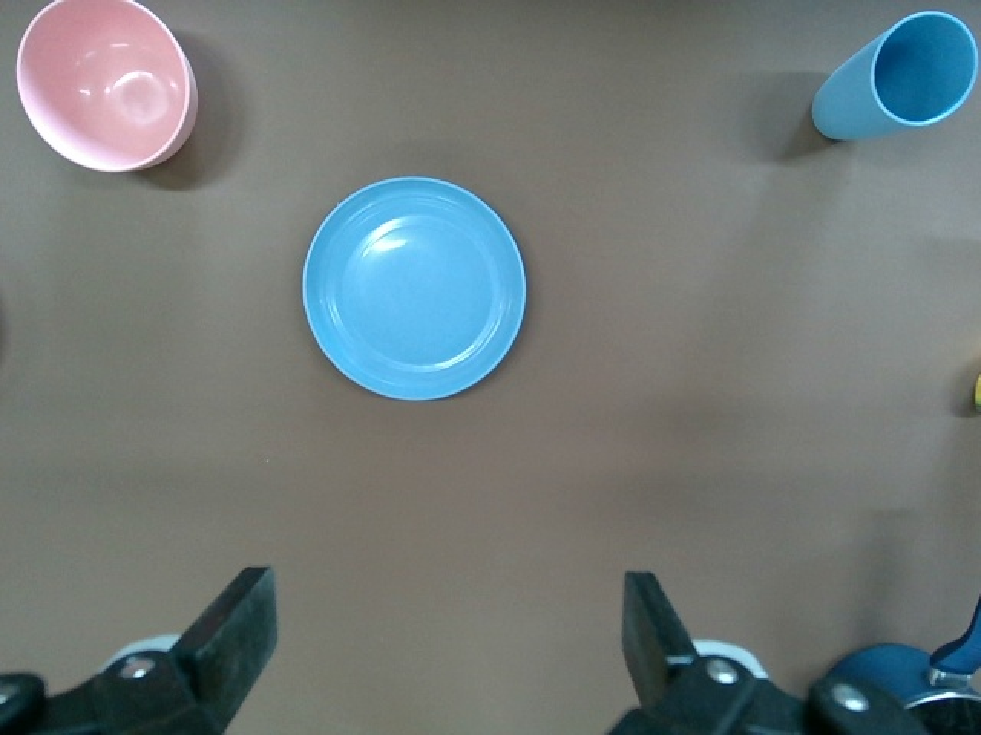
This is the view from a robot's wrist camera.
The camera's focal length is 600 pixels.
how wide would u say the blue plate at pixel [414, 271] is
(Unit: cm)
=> 20.0 centimetres
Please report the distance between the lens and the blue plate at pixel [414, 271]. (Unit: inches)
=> 21.5 inches
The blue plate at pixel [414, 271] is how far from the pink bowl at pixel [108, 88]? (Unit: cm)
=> 30.8 centimetres
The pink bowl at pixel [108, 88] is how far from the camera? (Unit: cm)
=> 51.2 centimetres
